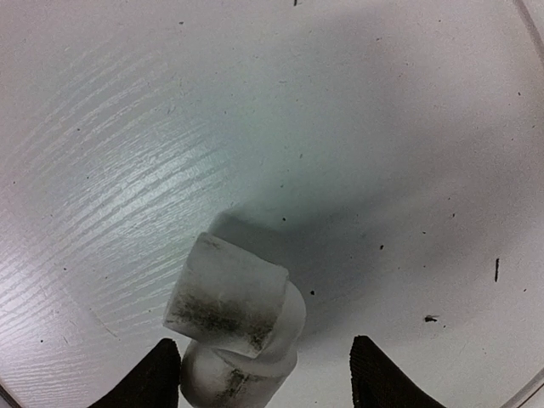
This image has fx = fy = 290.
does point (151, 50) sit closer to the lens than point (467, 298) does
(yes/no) yes
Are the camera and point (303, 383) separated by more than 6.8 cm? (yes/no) yes
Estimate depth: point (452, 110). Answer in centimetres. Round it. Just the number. 10
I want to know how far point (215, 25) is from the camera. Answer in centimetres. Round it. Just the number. 9
